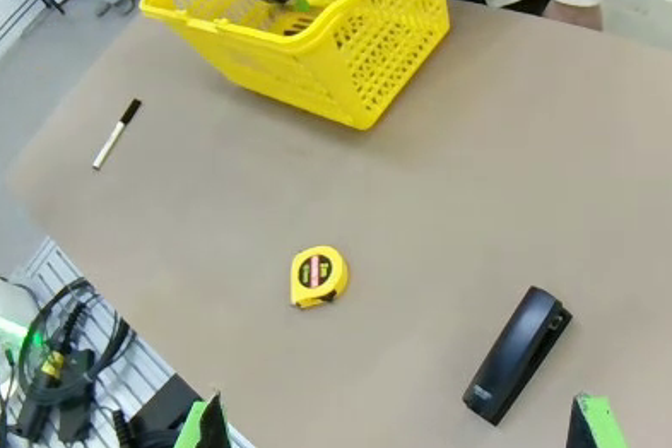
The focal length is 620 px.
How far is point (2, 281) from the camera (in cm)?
97.1
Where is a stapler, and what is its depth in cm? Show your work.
Pixel: (541, 318)
Edges: (476, 413), (554, 298)
Span in the image = √((554 − 476)² + (413 − 298)²) = 139 px
Real span ≈ 11.3 cm
Depth = focal length × real span / span in the image = 620 × 11.3 / 139 = 50.4 cm
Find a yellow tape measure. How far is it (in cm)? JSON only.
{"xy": [320, 276], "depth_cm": 62.8}
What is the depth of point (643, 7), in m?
1.920
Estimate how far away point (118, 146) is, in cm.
92.0
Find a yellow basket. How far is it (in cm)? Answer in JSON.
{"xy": [336, 58], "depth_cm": 61.1}
